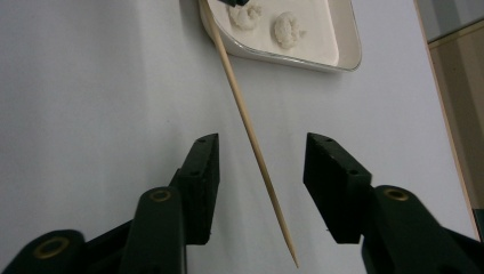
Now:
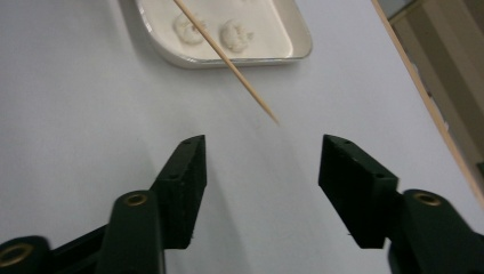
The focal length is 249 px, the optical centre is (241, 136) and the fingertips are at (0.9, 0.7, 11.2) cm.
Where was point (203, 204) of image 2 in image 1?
[217, 201]
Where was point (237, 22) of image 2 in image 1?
[293, 16]
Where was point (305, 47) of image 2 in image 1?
[353, 60]
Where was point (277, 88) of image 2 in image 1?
[317, 95]
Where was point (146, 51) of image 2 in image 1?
[194, 26]
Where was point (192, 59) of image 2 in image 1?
[243, 46]
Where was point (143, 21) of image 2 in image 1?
out of view
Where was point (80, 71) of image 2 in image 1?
[121, 33]
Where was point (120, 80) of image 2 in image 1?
[161, 52]
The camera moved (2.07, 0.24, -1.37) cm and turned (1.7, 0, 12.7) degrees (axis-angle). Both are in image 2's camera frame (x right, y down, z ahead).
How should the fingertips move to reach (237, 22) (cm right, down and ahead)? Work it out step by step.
Match in image 1: (293, 16)
Lens distortion: small
Without the rotation = (293, 16) rotated by (-1.7, 0, -12.7) degrees = (266, 17)
Disparity in x = 266 - 237 = 29 px
Pixels from centre = 266 - 241 = 25 px
Depth = (focal length · move right - pixels from centre · move ahead) / disparity = (249 · 2.07 - 25 · (-1.37)) / 29 = (515.43 - (-34.25)) / 29 = 549.68 / 29 = 19.0 cm
Right of the camera = (x - centre x) · depth / focal length = (237 - 241) · 19.0 / 249 = -0.3 cm
Down from the camera = (y - centre y) · depth / focal length = (22 - 136) · 19.0 / 249 = -8.7 cm
Offset = (right, down, depth) - fingertips = (-0.3, -8.7, 19.0) - (0.9, 0.7, 11.2) = (-1.2, -9.4, 7.8) cm
Would closing now pinch that exact spot? no
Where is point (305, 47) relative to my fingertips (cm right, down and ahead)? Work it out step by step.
Match in image 1: (353, 60)
Lens distortion: small
Without the rotation = (353, 60) rotated by (-1.7, 0, -12.7) degrees = (333, 46)
Disparity in x = 333 - 305 = 28 px
Pixels from centre = 333 - 241 = 92 px
Depth = (focal length · move right - pixels from centre · move ahead) / disparity = (249 · 2.07 - 92 · (-1.37)) / 28 = (515.43 - (-126.04)) / 28 = 641.47 / 28 = 22.9 cm
Right of the camera = (x - centre x) · depth / focal length = (305 - 241) · 22.9 / 249 = 5.9 cm
Down from the camera = (y - centre y) · depth / focal length = (47 - 136) · 22.9 / 249 = -8.2 cm
Offset = (right, down, depth) - fingertips = (5.9, -8.2, 22.9) - (0.9, 0.7, 11.2) = (5.0, -8.9, 11.7) cm
Would closing now pinch that exact spot? no
